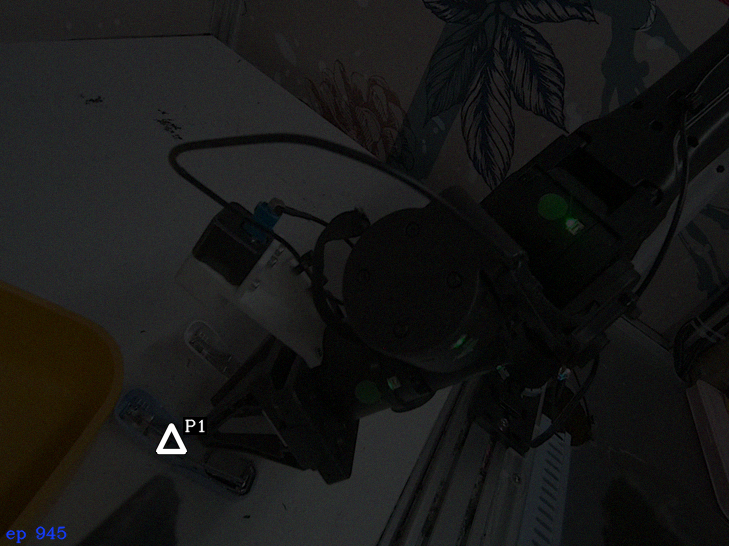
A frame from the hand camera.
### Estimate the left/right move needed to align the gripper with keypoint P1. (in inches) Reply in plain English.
Relative to the jaws, the side-to-side position of keypoint P1 is 6.0 inches to the left.

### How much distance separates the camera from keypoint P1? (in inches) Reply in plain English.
The z-distance from the camera to keypoint P1 is 12.3 inches.

